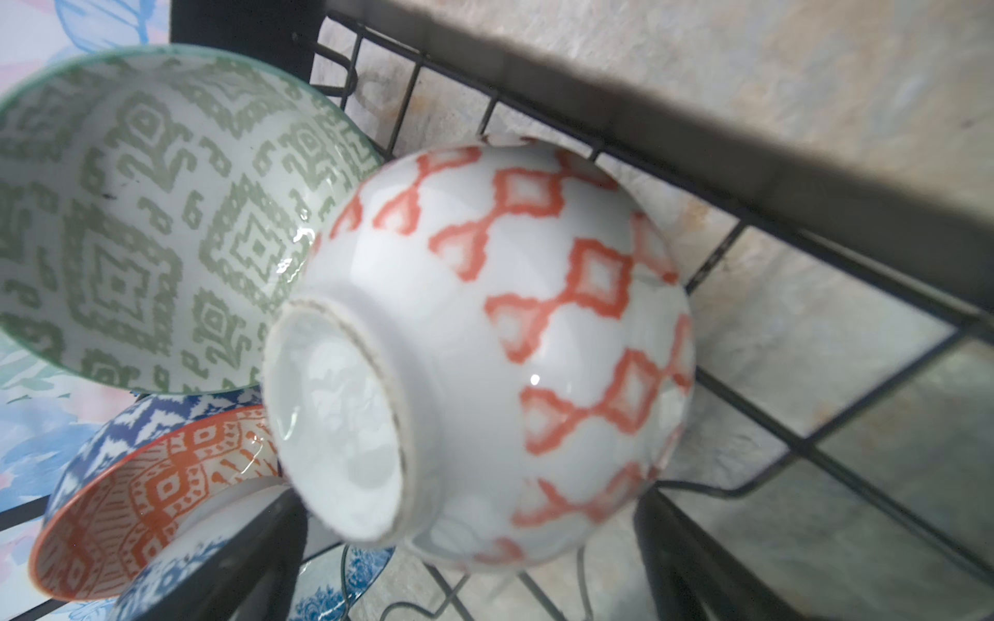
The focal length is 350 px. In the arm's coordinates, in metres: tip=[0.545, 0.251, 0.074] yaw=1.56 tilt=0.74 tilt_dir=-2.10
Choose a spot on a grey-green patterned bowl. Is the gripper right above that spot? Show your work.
Grey-green patterned bowl: at (181, 162)
Spot straight below the gripper: (546, 439)
Gap right in the picture ≈ -0.087 m
Gap up in the picture ≈ 0.092 m
Picture right, in the arm's axes = (cos(yaw), sin(yaw)) = (cos(1.56), sin(1.56)) = (0.011, 1.000)
Picture up, in the arm's axes = (-sin(yaw), cos(yaw)) = (-1.000, 0.011)
Move = gap right × picture right + gap up × picture up = -0.087 × (0.011, 1.000) + 0.092 × (-1.000, 0.011) = (-0.093, -0.086) m
Target = tip + move = (0.545, 0.251) + (-0.093, -0.086) = (0.452, 0.165) m
Distance to move = √((-0.093)² + (-0.086)²) = 0.127 m
Lined up (within 0.02 m)? 0.127 ≥ 0.02, so no
